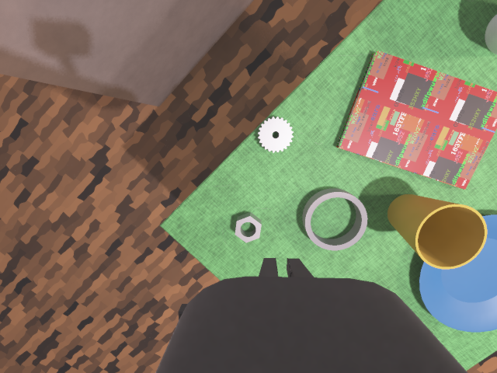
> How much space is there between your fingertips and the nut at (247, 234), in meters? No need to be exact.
0.27 meters
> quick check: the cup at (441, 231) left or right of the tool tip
right
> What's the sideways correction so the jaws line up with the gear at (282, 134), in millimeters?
right: 19 millimeters
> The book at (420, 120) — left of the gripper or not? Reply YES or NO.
NO
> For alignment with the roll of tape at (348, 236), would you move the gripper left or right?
right
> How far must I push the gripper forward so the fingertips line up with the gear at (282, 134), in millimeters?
241 millimeters
